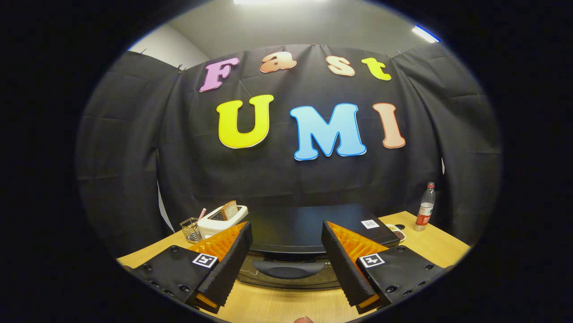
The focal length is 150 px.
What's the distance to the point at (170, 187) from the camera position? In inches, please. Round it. I'd estimate 26 in.
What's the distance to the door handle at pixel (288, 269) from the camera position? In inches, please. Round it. I'd estimate 6 in.
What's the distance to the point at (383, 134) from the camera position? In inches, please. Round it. I'd estimate 25 in.
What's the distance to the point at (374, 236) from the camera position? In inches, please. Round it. I'd estimate 8 in.
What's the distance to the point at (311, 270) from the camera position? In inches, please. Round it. I'd estimate 6 in.
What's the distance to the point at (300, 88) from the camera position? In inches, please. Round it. I'd estimate 27 in.
